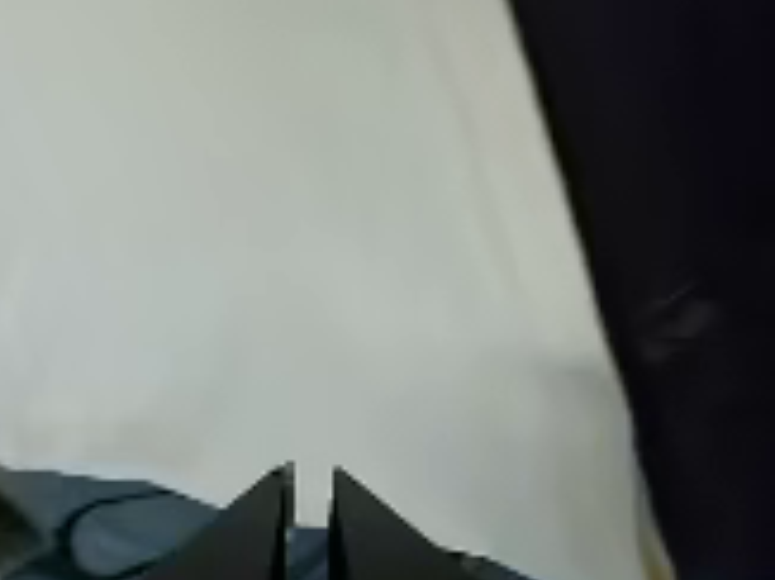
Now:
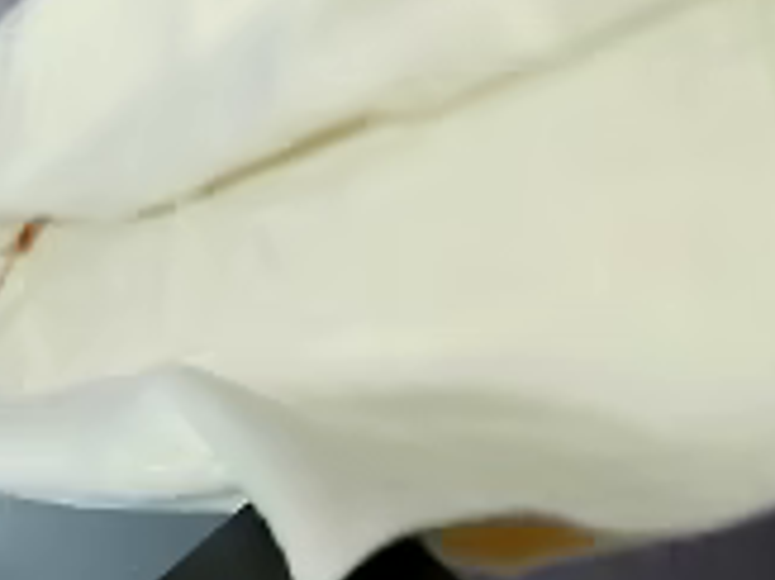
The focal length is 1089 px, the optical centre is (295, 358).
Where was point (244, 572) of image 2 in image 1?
on the gripper
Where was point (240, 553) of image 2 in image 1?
on the gripper
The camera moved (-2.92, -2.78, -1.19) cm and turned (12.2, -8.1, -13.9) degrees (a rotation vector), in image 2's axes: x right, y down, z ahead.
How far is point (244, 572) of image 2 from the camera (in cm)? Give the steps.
In image 1: it moves with the camera, so can't triangulate
Estimated depth ~ 15.1 cm
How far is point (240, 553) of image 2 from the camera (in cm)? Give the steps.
In image 1: it moves with the camera, so can't triangulate
Estimated depth ~ 15.7 cm
